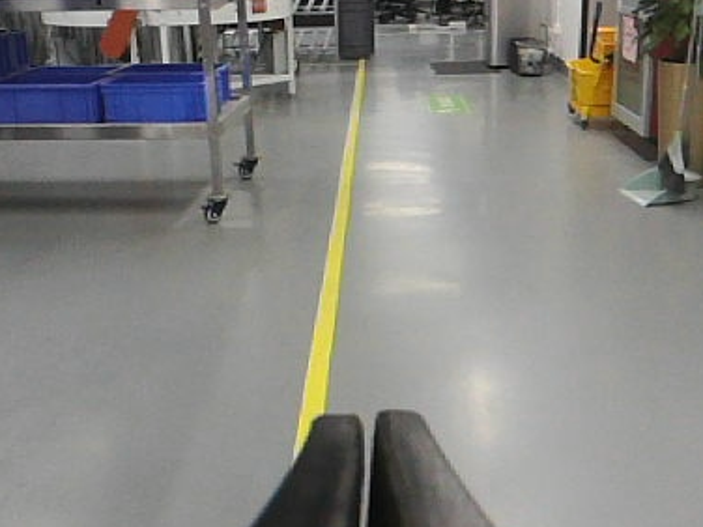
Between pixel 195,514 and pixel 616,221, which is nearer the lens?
Pixel 195,514 is closer to the camera.

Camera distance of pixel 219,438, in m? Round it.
Roughly 2.1 m.

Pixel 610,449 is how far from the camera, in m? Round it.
It's 2.0 m away.

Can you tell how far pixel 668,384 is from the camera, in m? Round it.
It's about 2.3 m away.

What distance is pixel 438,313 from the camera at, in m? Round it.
Close to 2.7 m.

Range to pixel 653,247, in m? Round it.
Roughly 3.2 m from the viewpoint.

